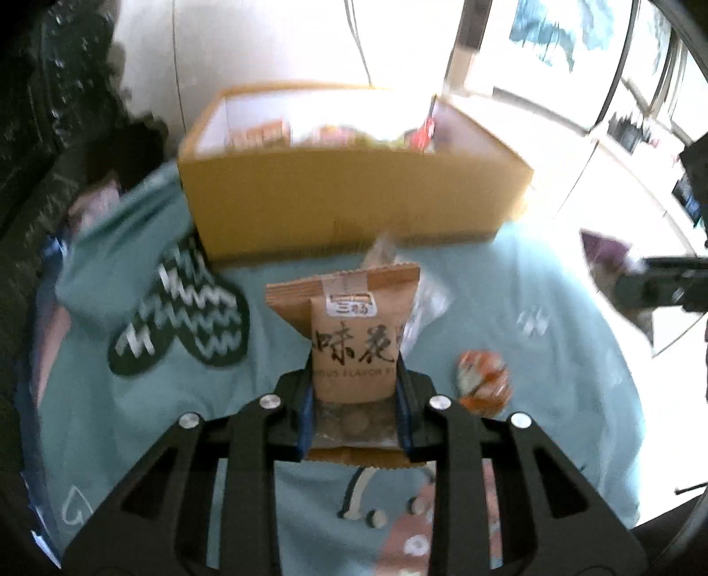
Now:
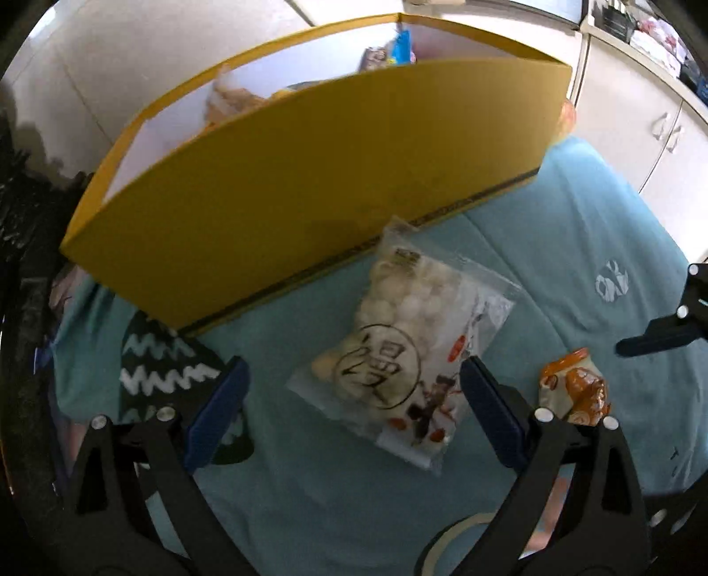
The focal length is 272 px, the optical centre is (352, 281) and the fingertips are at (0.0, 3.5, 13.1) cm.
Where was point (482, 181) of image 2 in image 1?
[451, 227]
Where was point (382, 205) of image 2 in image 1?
[382, 223]
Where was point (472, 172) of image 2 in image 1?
[445, 219]
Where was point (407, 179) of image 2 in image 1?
[402, 210]
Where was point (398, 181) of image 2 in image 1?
[397, 209]
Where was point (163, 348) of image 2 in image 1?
[192, 269]
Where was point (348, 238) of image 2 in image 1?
[354, 236]
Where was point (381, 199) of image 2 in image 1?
[383, 218]
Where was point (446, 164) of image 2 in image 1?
[430, 208]
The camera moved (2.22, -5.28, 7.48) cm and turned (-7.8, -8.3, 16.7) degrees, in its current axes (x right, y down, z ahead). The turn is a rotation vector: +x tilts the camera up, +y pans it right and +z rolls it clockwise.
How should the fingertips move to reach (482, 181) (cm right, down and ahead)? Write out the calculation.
In image 1: (451, 227)
Lens distortion: too large to triangulate
Depth ≈ 17.3 cm
Right of the camera ≈ 9.5 cm
Down from the camera ≈ -7.3 cm
Offset = (right, down, depth) - fingertips = (9.5, -7.3, 17.3) - (0.0, 3.5, 13.1) = (9.5, -10.8, 4.2) cm
Between the fingers? no
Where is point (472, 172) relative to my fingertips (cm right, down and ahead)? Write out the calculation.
In image 1: (445, 219)
Lens distortion: too large to triangulate
Depth ≈ 16.0 cm
Right of the camera ≈ 8.1 cm
Down from the camera ≈ -7.4 cm
Offset = (right, down, depth) - fingertips = (8.1, -7.4, 16.0) - (0.0, 3.5, 13.1) = (8.1, -10.9, 2.9) cm
Between the fingers? no
